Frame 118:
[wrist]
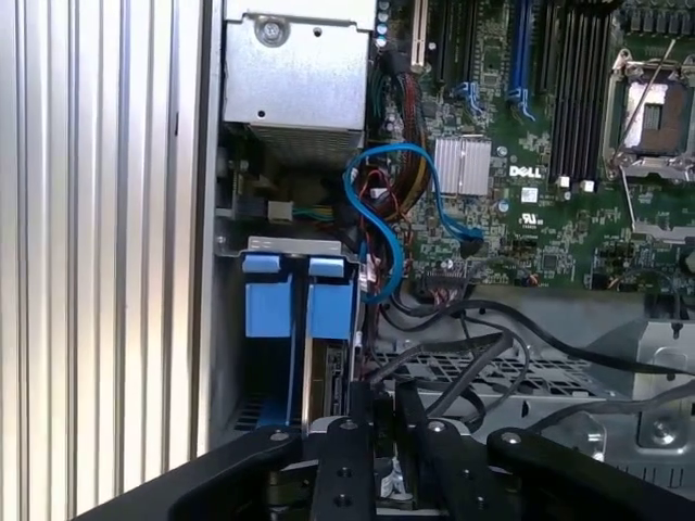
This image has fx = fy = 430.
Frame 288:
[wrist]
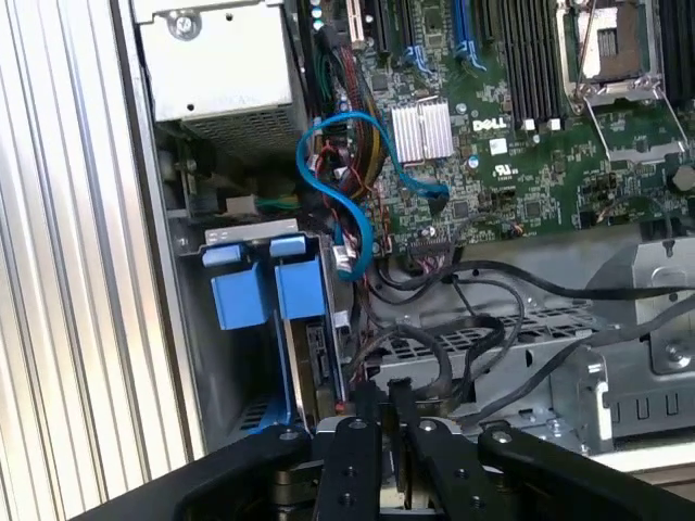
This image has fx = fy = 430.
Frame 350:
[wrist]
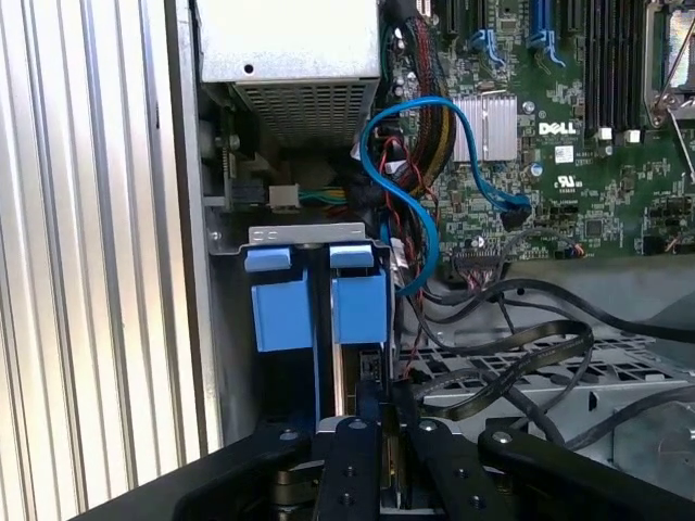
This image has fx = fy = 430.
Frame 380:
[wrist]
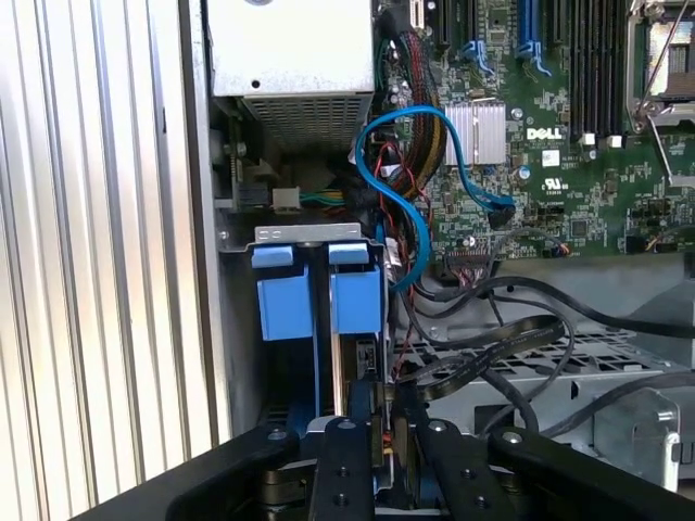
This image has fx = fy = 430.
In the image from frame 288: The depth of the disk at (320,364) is 21.5 cm.
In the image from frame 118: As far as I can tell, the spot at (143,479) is 36.4 cm from the camera.
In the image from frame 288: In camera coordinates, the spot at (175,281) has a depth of 19.4 cm.
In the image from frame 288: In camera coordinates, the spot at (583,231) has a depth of 36.1 cm.
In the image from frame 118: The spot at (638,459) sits 28.3 cm from the camera.
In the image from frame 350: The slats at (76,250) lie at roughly 30.8 cm from the camera.
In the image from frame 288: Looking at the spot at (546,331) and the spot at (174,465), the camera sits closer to the spot at (546,331).
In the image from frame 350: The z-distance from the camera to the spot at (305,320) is 16.7 cm.
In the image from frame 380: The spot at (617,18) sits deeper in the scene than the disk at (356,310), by 12.8 cm.
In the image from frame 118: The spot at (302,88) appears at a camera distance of 18.8 cm.
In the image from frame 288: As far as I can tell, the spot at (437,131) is 33.1 cm from the camera.
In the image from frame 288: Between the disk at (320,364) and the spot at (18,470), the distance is 32.7 cm.
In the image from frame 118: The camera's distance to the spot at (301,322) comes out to 22.2 cm.
